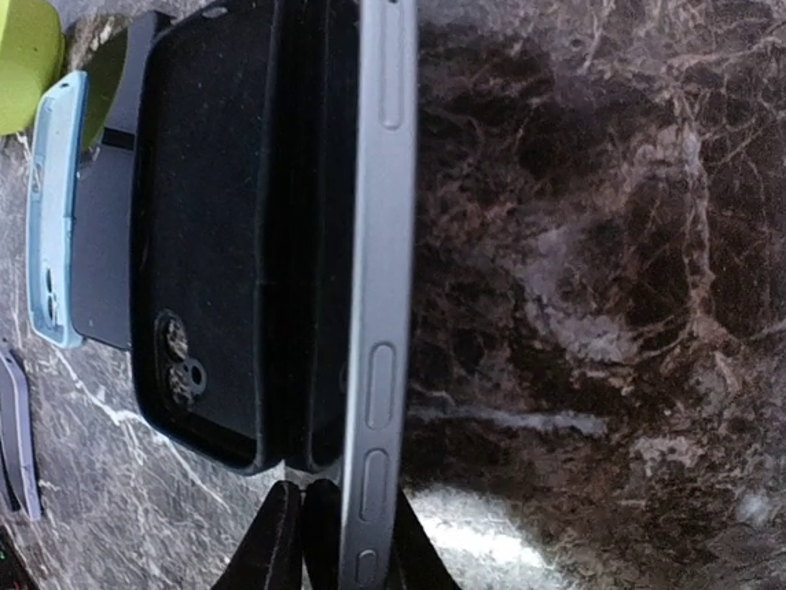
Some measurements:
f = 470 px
How far across, left or right, is the white-rimmed phone near (x=388, y=54) from the jaws? No need to be exact.
7mm right
How big a vertical shift, in the gripper's own frame, aims the gripper at the white-rimmed phone near (x=388, y=54)? No need to be exact.
87mm up
what is distance of the white-rimmed phone near (x=388, y=54) to the camera
No need to be exact.
56mm
